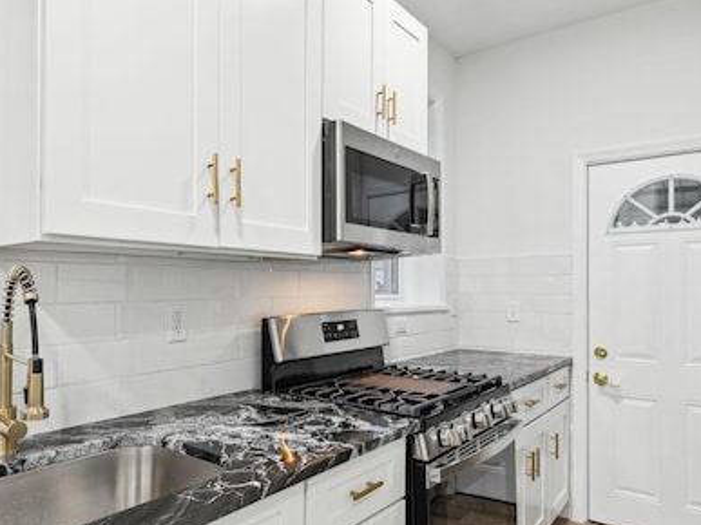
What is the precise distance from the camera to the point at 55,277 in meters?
1.39

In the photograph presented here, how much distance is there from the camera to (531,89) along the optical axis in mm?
3432

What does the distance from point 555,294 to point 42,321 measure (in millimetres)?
2721

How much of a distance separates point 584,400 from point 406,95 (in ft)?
6.47

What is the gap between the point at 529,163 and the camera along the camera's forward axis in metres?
3.42

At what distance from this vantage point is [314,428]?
1.49m

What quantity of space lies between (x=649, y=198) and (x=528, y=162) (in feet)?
2.18

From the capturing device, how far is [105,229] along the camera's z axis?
46.3 inches

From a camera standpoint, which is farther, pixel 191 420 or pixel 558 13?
pixel 558 13

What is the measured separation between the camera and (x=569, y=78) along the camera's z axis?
10.9 ft

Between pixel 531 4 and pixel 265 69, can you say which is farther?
pixel 531 4

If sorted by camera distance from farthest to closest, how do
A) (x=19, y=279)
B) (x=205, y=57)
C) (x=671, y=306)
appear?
1. (x=671, y=306)
2. (x=205, y=57)
3. (x=19, y=279)

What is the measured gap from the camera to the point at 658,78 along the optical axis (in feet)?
10.1

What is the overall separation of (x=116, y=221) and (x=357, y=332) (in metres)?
1.35

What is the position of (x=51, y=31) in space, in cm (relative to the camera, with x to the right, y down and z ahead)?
(-60, -46, 109)

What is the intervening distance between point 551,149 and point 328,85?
6.26 feet

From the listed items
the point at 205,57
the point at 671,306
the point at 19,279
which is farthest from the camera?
the point at 671,306

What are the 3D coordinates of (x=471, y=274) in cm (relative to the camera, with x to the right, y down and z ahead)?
(74, 8, 358)

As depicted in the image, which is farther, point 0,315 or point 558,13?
point 558,13

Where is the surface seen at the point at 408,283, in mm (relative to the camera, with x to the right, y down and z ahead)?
(331, 127, 3370)

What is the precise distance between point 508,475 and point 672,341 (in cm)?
141

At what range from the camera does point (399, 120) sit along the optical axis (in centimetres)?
231

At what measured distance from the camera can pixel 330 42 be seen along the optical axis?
1902 mm
